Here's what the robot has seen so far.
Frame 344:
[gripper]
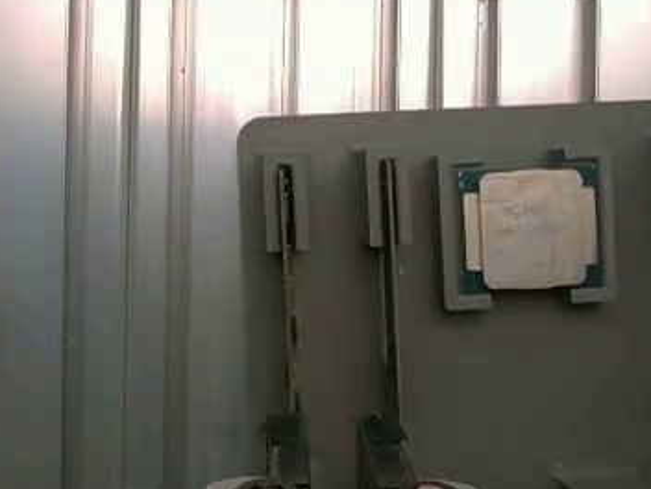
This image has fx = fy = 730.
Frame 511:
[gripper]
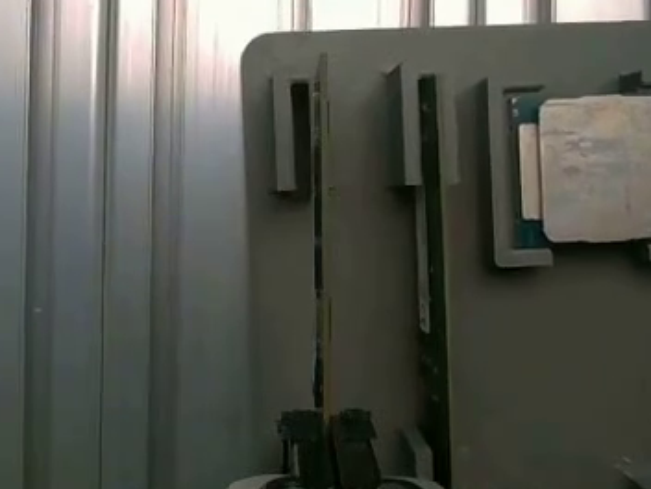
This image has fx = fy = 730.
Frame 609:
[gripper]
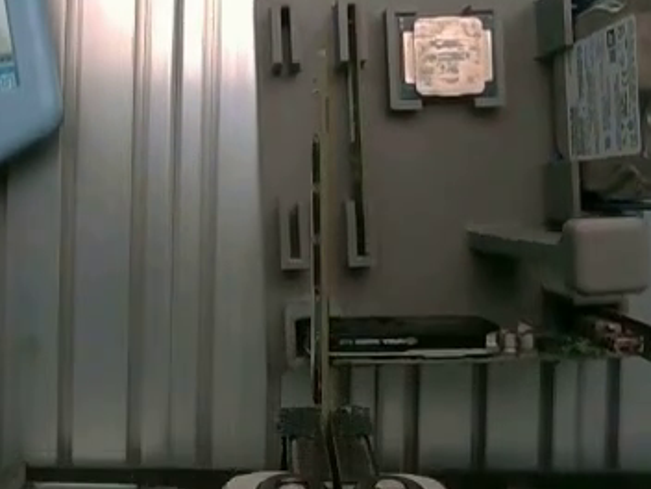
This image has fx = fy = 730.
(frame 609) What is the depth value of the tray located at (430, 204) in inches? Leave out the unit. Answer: 16.4
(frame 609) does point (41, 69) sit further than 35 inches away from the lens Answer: No
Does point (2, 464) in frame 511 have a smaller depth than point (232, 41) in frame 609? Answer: Yes
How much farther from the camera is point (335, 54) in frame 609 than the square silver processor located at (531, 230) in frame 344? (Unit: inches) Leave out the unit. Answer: 5.2
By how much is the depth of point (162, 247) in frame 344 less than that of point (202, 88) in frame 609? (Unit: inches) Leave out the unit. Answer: 5.0
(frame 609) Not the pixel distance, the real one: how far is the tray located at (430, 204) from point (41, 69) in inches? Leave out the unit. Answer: 8.8
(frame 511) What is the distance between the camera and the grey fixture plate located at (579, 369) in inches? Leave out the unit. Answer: 9.3
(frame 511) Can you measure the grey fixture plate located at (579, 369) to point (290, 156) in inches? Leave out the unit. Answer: 4.5
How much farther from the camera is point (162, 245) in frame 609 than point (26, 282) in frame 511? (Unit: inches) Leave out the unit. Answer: 7.2
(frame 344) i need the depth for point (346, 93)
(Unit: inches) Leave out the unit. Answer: 11.1
